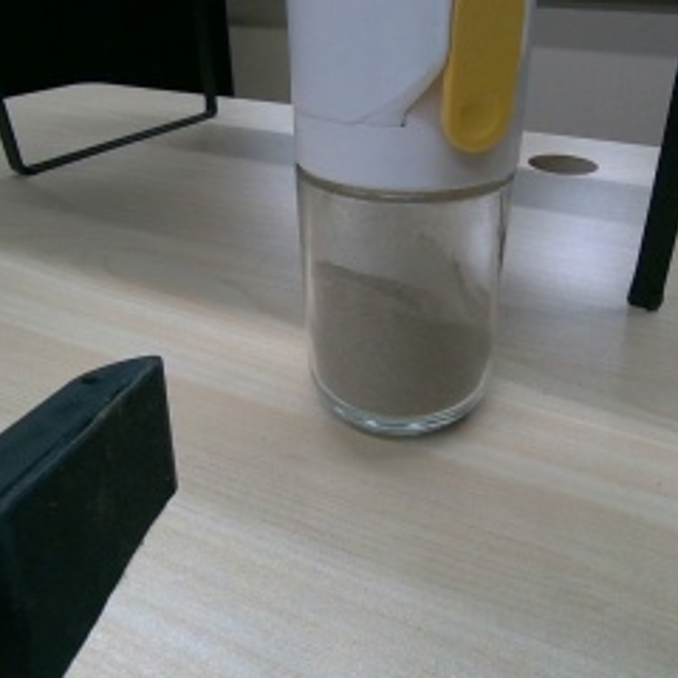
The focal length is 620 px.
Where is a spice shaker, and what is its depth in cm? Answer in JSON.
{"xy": [408, 66], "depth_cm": 14.6}
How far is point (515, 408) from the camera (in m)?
0.223
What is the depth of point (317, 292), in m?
0.195
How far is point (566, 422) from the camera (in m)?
0.218
